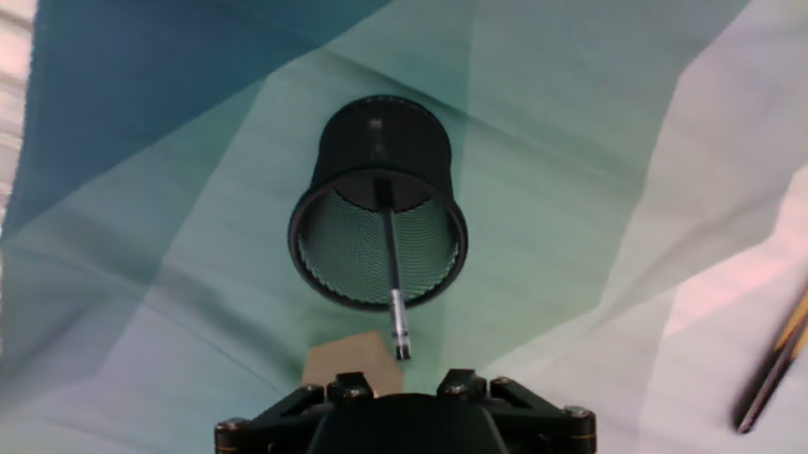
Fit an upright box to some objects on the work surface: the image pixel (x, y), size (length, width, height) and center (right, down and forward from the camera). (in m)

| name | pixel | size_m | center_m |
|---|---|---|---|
| black mesh pen holder | [379, 207] | [0.086, 0.086, 0.096] | [-0.013, -0.017, 0.324] |

